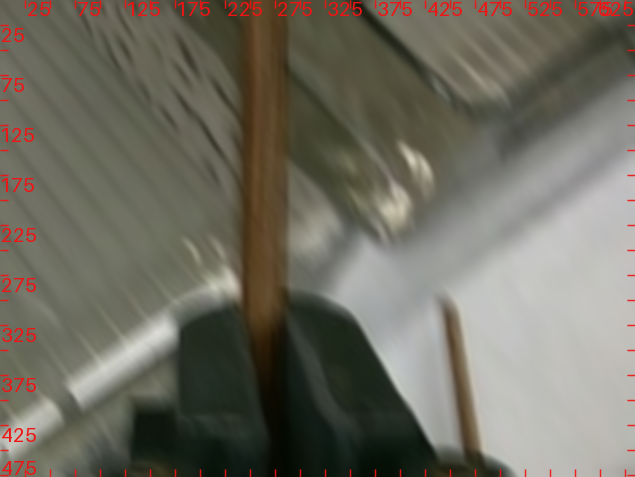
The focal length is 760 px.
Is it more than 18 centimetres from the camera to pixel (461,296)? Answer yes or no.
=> Yes.
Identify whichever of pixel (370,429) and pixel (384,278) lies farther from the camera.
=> Pixel (384,278).
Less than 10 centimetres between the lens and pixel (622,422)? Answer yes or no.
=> No.
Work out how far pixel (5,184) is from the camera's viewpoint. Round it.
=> 25 centimetres.
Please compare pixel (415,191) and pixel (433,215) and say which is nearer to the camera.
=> Pixel (415,191).
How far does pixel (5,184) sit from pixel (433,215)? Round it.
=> 15 centimetres.
